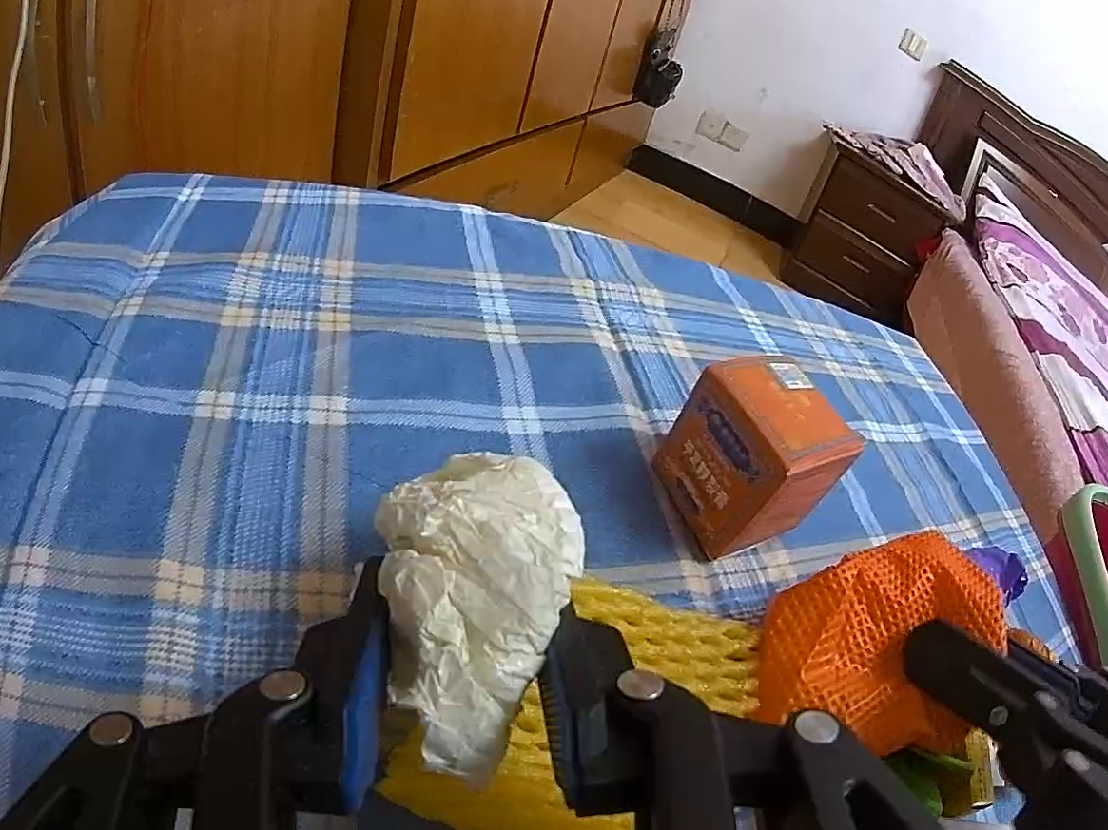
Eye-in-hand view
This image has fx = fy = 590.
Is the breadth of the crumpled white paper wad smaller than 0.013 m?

No.

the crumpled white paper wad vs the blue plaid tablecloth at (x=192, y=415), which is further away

The blue plaid tablecloth.

